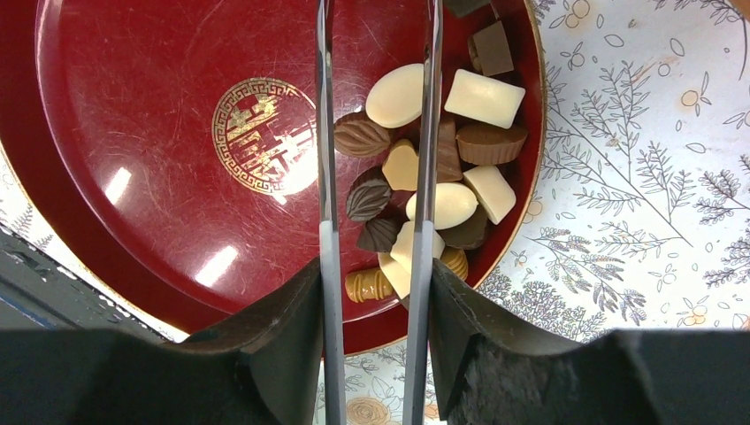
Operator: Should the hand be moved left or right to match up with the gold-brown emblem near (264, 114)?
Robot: Left
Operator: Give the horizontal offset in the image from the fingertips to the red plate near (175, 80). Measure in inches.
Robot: Left by 4.6 inches
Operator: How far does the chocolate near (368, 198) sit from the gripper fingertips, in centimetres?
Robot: 7.9 centimetres
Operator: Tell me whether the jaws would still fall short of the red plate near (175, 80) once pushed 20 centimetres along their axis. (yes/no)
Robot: No
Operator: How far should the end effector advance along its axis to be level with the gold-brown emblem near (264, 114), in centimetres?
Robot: 10.5 centimetres
